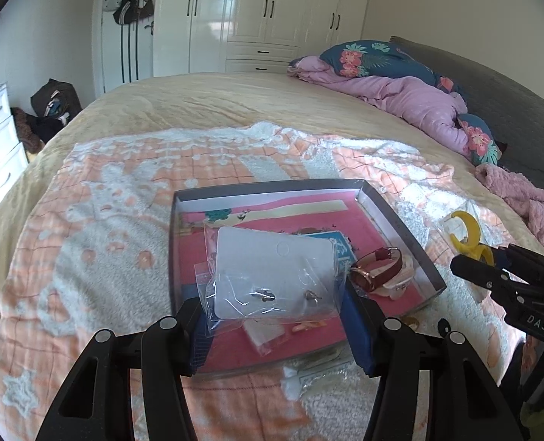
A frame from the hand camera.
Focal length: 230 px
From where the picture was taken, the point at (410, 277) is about 245 millimetres away.
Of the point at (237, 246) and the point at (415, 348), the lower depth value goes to the point at (415, 348).
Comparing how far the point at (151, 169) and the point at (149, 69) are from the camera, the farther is the point at (149, 69).
